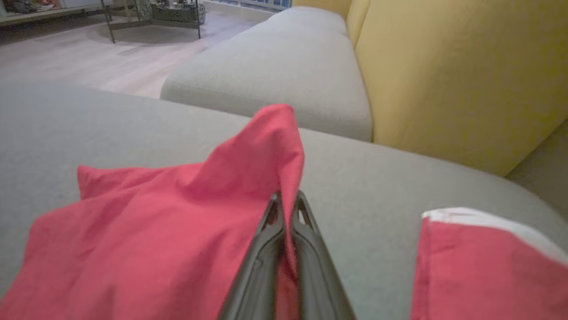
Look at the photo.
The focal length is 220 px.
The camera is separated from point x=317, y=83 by 23 inches.
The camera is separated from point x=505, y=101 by 15 inches.
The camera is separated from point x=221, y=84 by 21 inches.
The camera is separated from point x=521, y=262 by 6 inches.
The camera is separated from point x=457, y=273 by 7 inches.
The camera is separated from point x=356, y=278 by 7 inches.
